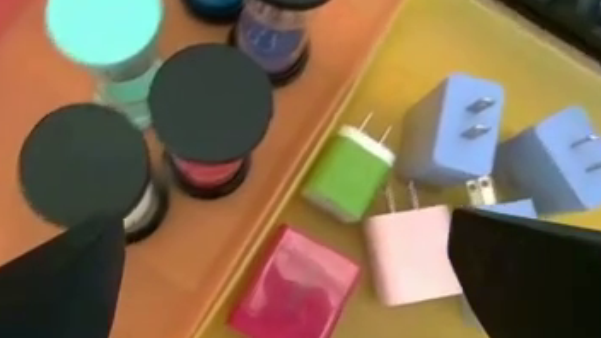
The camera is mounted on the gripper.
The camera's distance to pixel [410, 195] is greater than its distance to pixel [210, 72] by 9.9 cm.
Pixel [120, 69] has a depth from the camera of 20.9 cm.
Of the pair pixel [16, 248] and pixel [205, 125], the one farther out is pixel [16, 248].
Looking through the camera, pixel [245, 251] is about 22.9 cm away.
